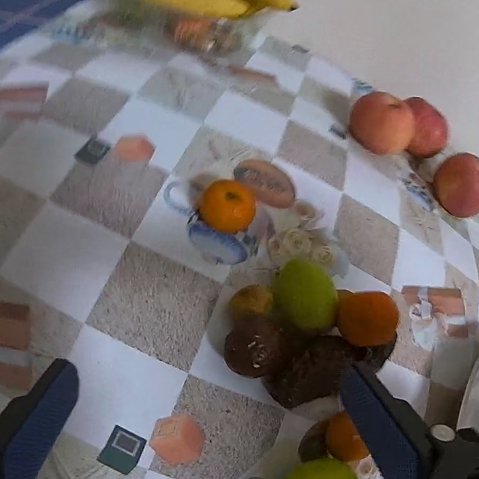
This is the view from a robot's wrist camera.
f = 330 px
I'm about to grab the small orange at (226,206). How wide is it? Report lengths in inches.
1.5 inches, roughly.
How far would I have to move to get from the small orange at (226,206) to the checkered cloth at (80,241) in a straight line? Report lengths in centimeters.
Roughly 9.7 centimeters in a straight line.
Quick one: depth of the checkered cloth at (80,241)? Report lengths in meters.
I'd estimate 0.203 meters.
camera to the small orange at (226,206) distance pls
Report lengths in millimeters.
Around 208 millimeters.
